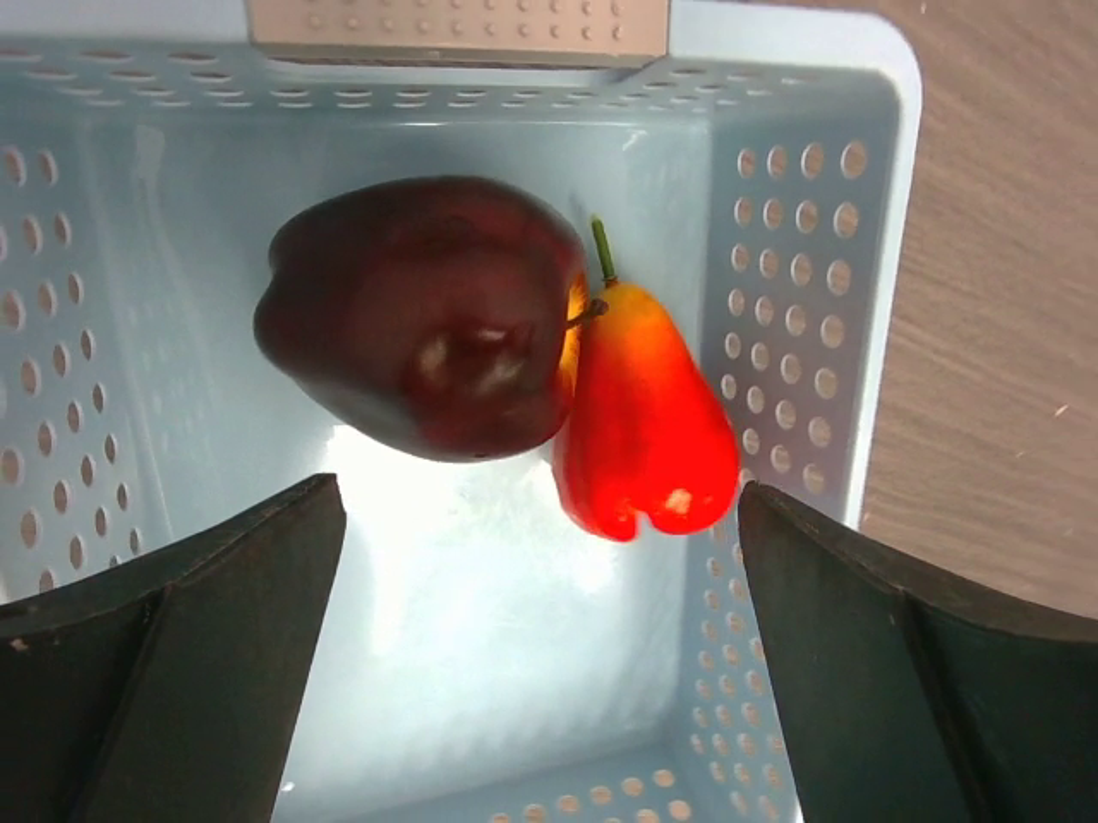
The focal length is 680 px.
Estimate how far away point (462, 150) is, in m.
0.208
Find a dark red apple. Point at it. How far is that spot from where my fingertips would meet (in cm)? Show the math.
Where the fingertips would meet: pixel (539, 491), depth ≈ 14.9 cm
Dark red apple: pixel (421, 299), depth ≈ 15.1 cm
Forward = object depth - fingertip depth = 15.1 - 14.9 = 0.2 cm
Right of the fingertips ≈ -2.7 cm
Down from the fingertips ≈ -4.3 cm
Distance = sqrt(forward^2 + right^2 + down^2) = sqrt(0.2^2 + (-2.7)^2 + (-4.3)^2) = 5.1 cm
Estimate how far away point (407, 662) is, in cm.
26.1
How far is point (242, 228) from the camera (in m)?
0.197
